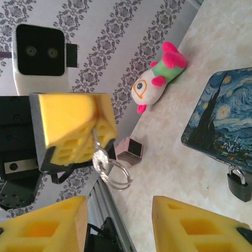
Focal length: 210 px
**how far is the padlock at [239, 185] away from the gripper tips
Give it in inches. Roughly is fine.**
Approx. 9 in

